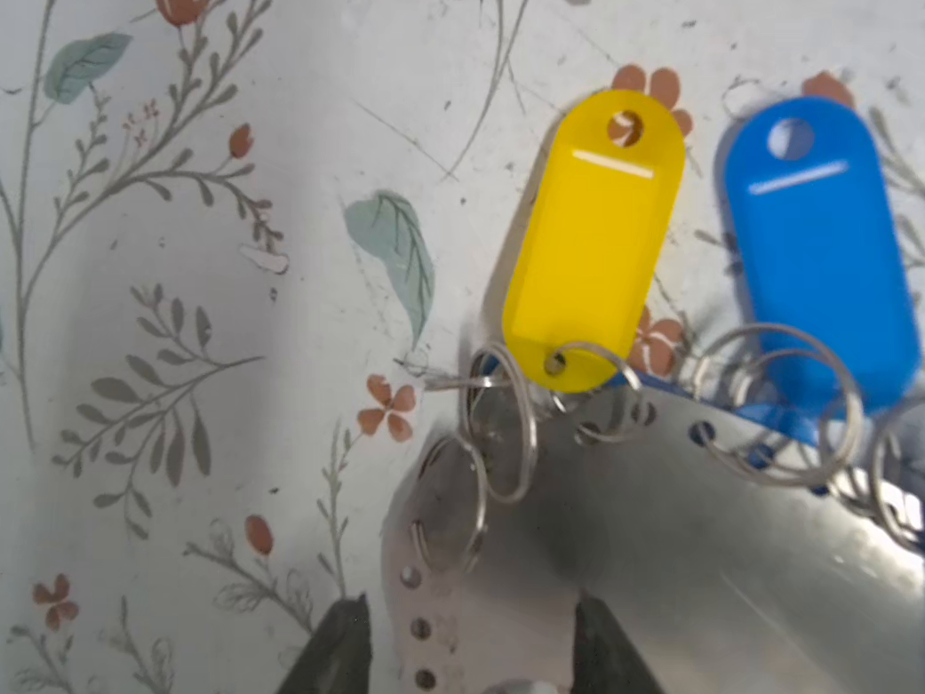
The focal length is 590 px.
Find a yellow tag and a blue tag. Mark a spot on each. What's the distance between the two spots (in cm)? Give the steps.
Yellow tag: pixel (588, 243), depth ≈ 10.2 cm
Blue tag: pixel (815, 252), depth ≈ 9.5 cm
Gap across the image ≈ 3.5 cm
Depth gap = 10.2 - 9.5 = 0.7 cm
Total distance = sqrt(gap across the image^2 + depth gap^2) = sqrt(3.5^2 + 0.7^2) = 3.6 cm
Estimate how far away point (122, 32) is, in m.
0.124
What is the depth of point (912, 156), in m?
0.095
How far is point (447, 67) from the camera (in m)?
0.110
